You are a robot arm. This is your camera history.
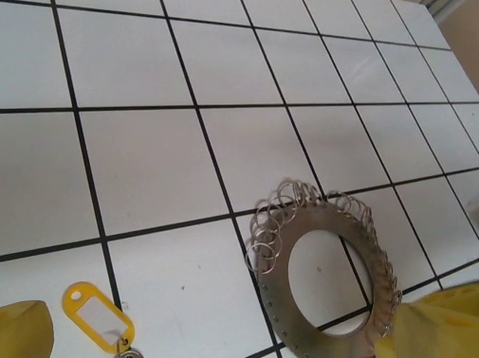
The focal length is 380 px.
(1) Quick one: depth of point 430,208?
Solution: It's about 416 mm away.
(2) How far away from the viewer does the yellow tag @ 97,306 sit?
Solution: I'd estimate 219 mm.
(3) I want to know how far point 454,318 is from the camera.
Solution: The camera is 82 mm from point 454,318.
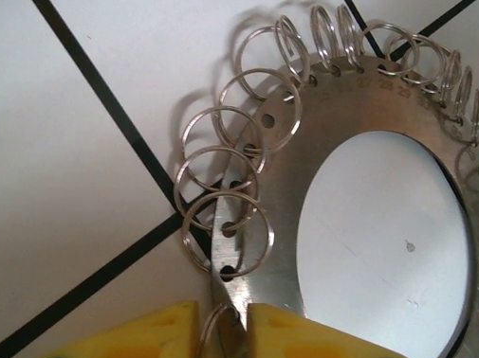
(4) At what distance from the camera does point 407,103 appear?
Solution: 146 mm from the camera.
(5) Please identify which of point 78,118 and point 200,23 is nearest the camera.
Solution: It's point 78,118.
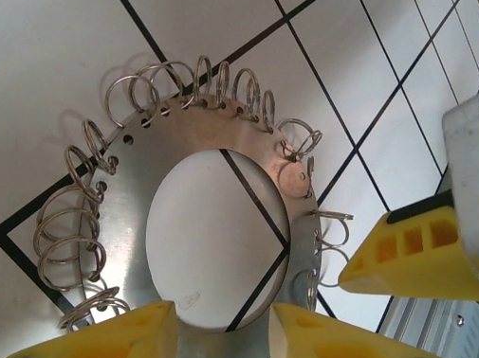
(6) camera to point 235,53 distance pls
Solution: 204 mm.
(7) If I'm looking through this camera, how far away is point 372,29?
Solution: Roughly 308 mm.
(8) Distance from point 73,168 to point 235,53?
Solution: It comes to 109 mm.
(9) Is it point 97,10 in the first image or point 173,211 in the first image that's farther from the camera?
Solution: It's point 97,10 in the first image.
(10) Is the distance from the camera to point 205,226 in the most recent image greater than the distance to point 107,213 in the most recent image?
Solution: Yep
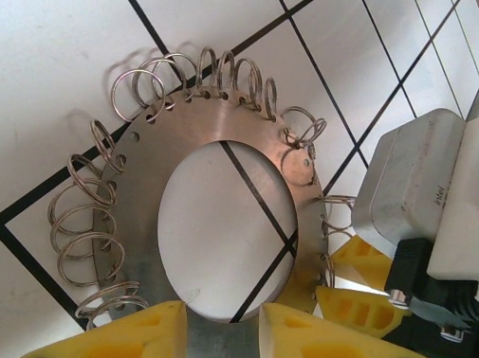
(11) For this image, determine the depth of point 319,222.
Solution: The depth is 224 mm.
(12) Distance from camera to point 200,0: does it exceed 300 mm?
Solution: Nope
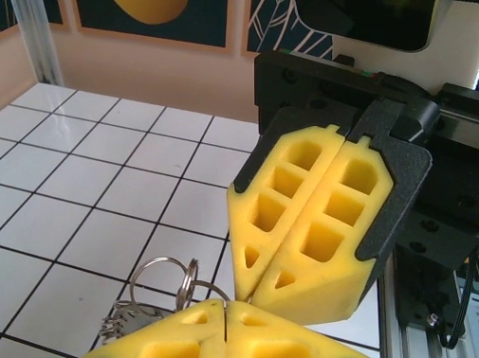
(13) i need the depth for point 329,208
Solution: The camera is 118 mm from point 329,208.
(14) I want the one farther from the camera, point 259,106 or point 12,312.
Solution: Point 12,312 is the farther one.
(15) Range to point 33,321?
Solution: Approximately 400 mm.
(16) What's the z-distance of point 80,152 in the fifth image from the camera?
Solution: I'd estimate 624 mm.
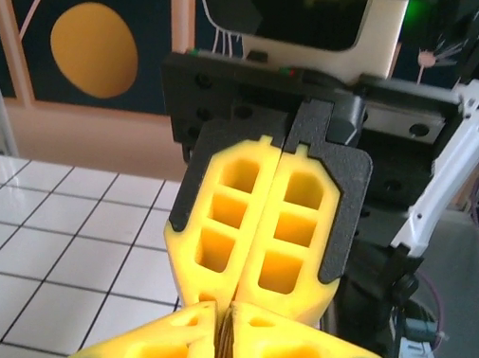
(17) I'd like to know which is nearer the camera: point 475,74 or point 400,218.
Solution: I'd say point 400,218.
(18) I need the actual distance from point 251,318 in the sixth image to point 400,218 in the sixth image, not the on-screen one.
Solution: 93 mm or so.
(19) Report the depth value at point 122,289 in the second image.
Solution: About 88 mm.
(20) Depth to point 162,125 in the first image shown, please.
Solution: It's roughly 299 mm from the lens.
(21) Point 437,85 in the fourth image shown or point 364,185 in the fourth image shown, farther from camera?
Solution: Looks like point 437,85 in the fourth image shown.
